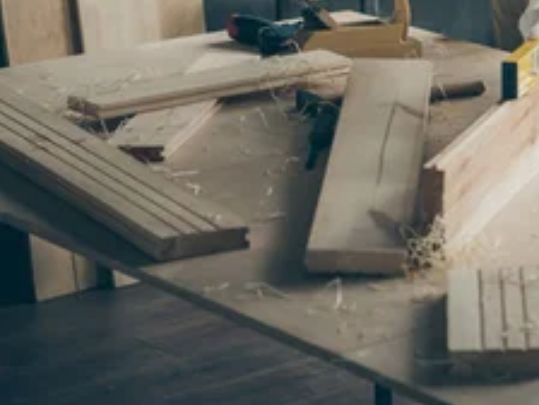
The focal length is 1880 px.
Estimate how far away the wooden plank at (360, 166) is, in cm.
303.3
